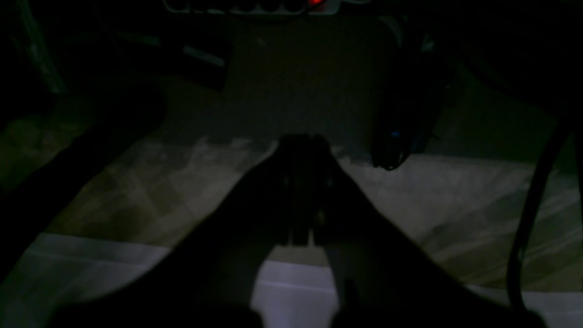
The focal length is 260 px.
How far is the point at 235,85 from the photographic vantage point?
22.83 inches

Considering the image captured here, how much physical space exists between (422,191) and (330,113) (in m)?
0.321

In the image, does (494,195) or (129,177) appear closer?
(494,195)

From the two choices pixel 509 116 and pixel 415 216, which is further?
pixel 415 216

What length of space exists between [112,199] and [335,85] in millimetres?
806

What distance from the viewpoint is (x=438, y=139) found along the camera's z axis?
58.3 centimetres

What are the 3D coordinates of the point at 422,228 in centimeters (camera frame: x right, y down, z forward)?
(37.7, 18.4, 74.0)

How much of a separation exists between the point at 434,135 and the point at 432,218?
266 mm

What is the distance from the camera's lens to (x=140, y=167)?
0.768 m

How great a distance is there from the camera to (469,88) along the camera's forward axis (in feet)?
1.686

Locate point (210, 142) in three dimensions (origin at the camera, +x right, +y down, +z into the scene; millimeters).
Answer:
(-207, -54, 678)

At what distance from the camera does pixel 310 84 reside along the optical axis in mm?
554

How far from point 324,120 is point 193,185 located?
43.8 centimetres

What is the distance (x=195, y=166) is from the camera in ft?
2.409

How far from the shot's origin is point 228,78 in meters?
0.573

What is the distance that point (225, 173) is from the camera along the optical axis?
73.2 centimetres

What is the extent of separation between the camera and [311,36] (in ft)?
1.645

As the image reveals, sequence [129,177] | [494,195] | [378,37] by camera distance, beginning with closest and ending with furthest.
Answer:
1. [378,37]
2. [494,195]
3. [129,177]

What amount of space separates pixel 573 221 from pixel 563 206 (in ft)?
0.229

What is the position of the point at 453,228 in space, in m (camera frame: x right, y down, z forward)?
(0.458, 0.181, 0.724)

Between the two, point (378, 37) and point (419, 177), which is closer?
point (378, 37)

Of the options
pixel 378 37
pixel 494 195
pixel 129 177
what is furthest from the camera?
pixel 129 177

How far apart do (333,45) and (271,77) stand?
141mm
